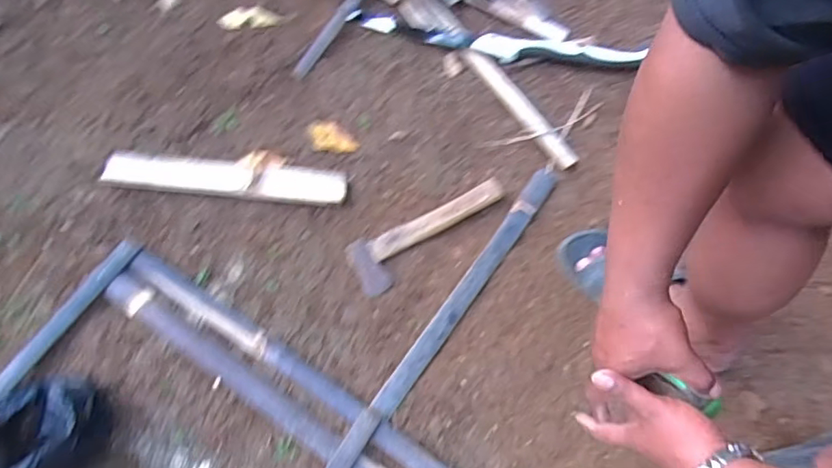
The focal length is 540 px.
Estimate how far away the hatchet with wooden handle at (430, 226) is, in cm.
86.1
